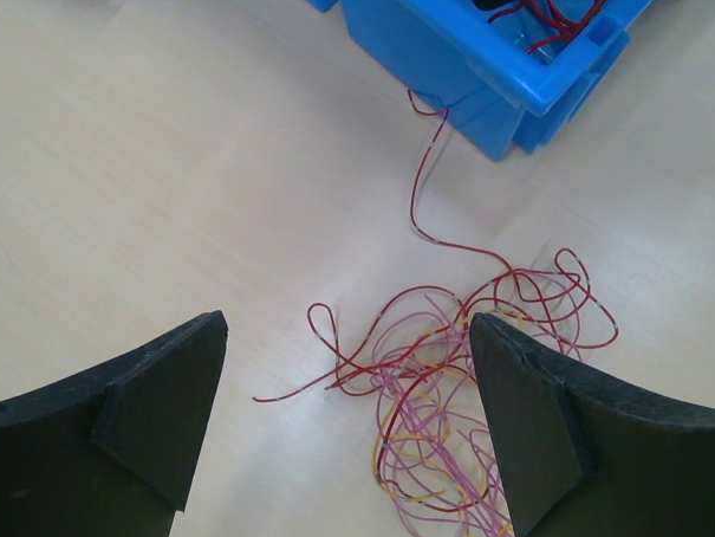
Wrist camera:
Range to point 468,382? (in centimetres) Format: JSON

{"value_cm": 26.3}

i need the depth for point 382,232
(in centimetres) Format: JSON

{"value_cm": 27.9}

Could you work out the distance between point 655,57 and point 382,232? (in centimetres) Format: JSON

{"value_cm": 19.3}

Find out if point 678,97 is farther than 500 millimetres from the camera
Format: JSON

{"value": false}

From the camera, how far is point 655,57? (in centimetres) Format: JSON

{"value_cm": 27.0}

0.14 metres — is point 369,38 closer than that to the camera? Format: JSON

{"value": false}

